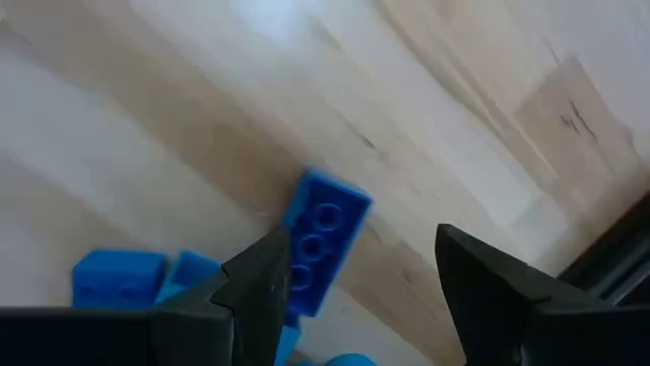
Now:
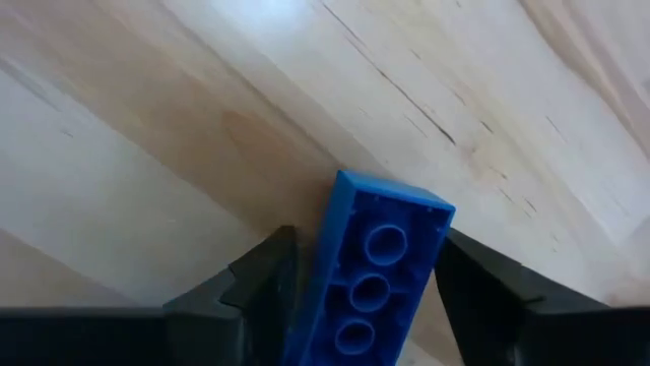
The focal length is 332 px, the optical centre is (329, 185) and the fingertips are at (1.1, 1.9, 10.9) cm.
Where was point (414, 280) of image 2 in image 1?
[342, 246]
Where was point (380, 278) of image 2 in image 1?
[320, 238]
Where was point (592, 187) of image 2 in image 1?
[481, 185]
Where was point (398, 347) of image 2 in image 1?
[326, 287]
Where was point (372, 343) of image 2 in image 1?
[307, 280]
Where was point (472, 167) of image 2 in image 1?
[388, 165]
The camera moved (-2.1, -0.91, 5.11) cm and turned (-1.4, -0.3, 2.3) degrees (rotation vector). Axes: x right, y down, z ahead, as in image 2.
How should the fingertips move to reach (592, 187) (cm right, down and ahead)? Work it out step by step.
In image 1: (481, 185)
Lens distortion: small
Corrected for the turn = (481, 185) rotated by (1.4, 0.3, -2.3) degrees = (483, 171)
Shift in x = 483 − 592 = -109 px
Pixels from centre = 483 − 329 = 154 px
Depth = (focal length × move right − pixels from centre × move ahead) ÷ shift = (332 × (-2.1) − 154 × 5.11) ÷ (-109) = (-697.2 − 786.94) ÷ (-109) = -1484.14 ÷ (-109) = 13.6 cm
Right of the camera = (x − centre x) × depth ÷ focal length = (592 − 329) × 13.6 ÷ 332 = 10.8 cm
Down from the camera = (y − centre y) × depth ÷ focal length = (187 − 185) × 13.6 ÷ 332 = 0.1 cm
From the fingertips = (right, down, depth) − fingertips = (10.8, 0.1, 13.6) − (1.1, 1.9, 10.9) = (9.7, -1.8, 2.7) cm
Would closing now pinch that exact spot? no
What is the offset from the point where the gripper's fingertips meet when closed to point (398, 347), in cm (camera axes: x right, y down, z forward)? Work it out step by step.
In image 1: (326, 287)
Lens distortion: small
Corrected for the turn = (326, 287) rotated by (1.4, 0.3, -2.3) degrees = (332, 278)
Shift in y = 278 − 347 = -69 px
Pixels from centre = 278 − 185 = 93 px
Depth = (focal length × move down − pixels from centre × move ahead) ÷ shift = (332 × (-0.91) − 93 × 5.11) ÷ (-69) = (-302.12 − 475.23) ÷ (-69) = -777.35 ÷ (-69) = 11.3 cm
Right of the camera = (x − centre x) × depth ÷ focal length = (398 − 329) × 11.3 ÷ 332 = 2.3 cm
Down from the camera = (y − centre y) × depth ÷ focal length = (347 − 185) × 11.3 ÷ 332 = 5.5 cm
From the fingertips = (right, down, depth) − fingertips = (2.3, 5.5, 11.3) − (1.1, 1.9, 10.9) = (1.2, 3.6, 0.4) cm
Would closing now pinch that exact spot? no
